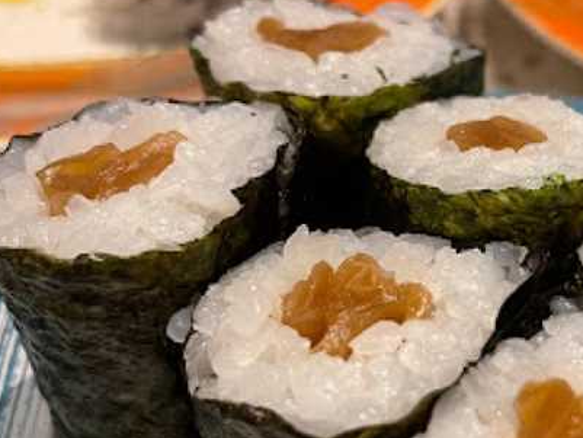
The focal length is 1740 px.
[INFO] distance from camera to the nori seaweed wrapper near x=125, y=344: 15.1 cm.
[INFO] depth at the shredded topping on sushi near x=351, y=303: 14.0 cm.
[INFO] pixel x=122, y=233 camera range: 14.5 cm.
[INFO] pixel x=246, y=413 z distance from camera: 13.5 cm.
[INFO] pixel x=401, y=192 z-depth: 15.5 cm.
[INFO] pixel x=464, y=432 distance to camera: 13.1 cm.
